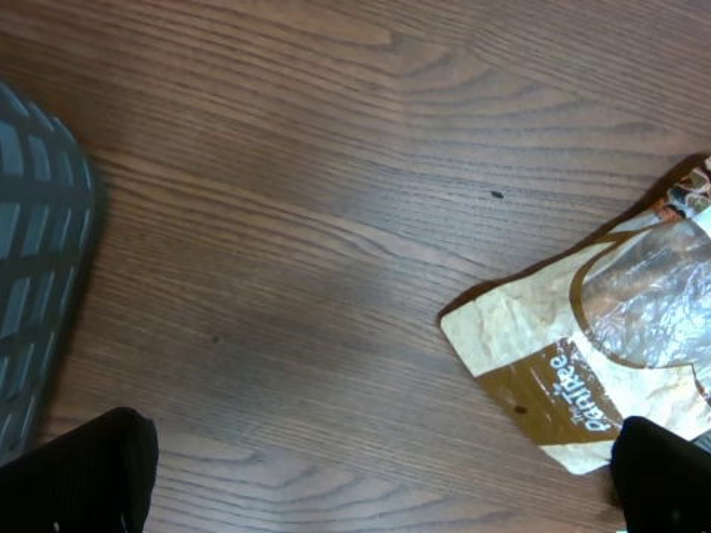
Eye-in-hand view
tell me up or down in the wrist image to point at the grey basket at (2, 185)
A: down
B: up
B: up

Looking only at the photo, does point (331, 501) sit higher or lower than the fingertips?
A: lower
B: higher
A: lower

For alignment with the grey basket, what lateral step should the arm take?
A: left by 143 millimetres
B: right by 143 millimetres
A: left by 143 millimetres

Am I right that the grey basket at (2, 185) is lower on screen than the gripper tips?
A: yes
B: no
B: no

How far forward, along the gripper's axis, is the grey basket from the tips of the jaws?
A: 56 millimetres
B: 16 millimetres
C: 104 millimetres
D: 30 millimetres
C: 104 millimetres

